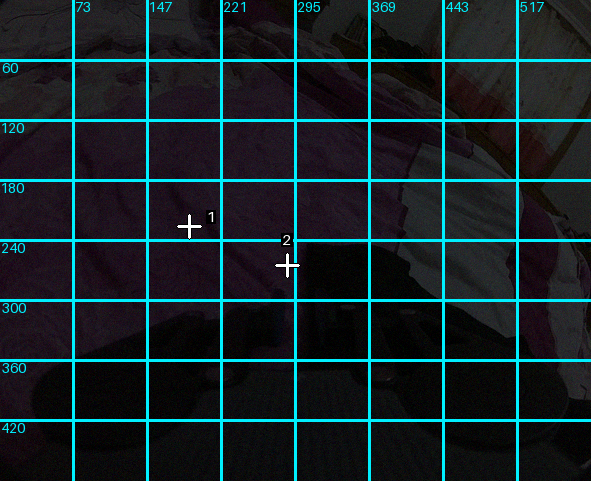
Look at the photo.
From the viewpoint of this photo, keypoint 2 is 9.0 in away.
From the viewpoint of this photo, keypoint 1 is 7.8 in away.
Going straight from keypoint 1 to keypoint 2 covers 3.4 in.
